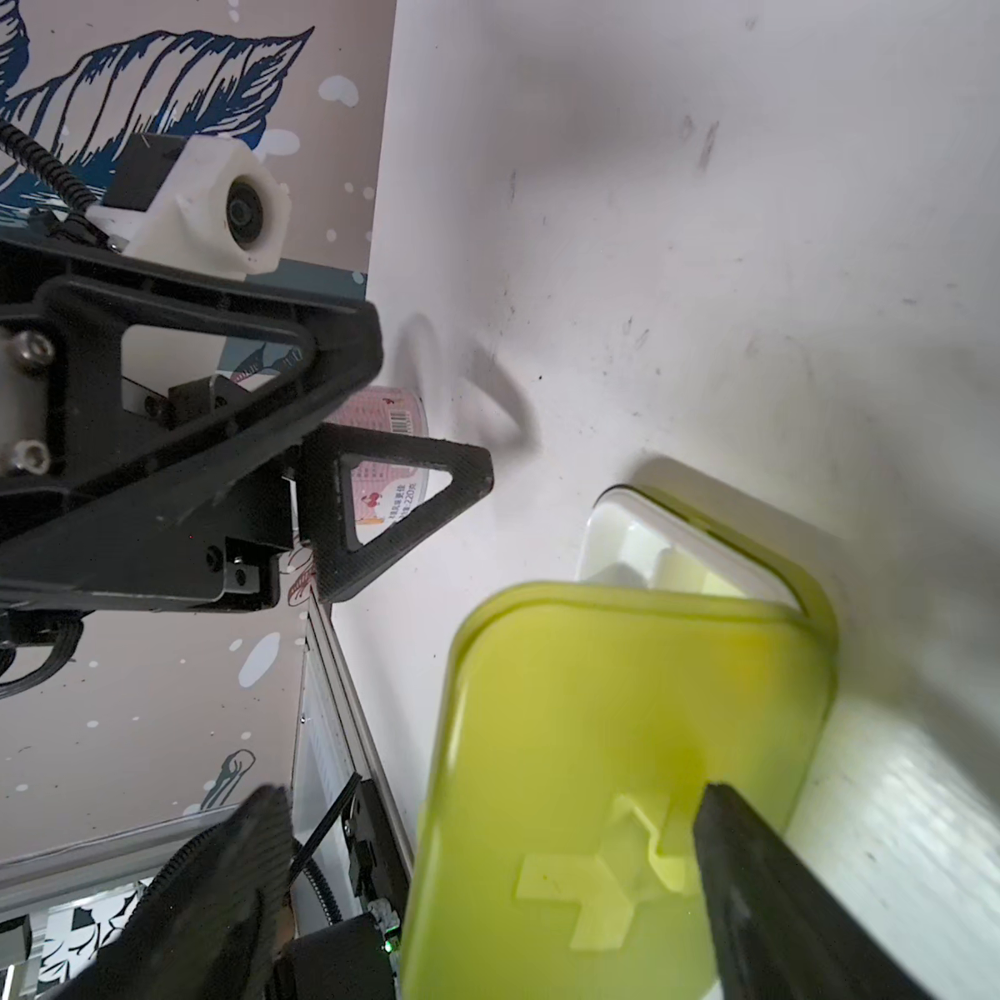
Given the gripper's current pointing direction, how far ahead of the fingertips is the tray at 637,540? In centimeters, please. 6.9cm.
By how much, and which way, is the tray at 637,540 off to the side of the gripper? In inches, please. Looks like 1.5in to the right.
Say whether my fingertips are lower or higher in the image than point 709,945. In the image, the fingertips appear higher than point 709,945.
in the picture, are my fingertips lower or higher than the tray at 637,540 The fingertips are lower in the picture.
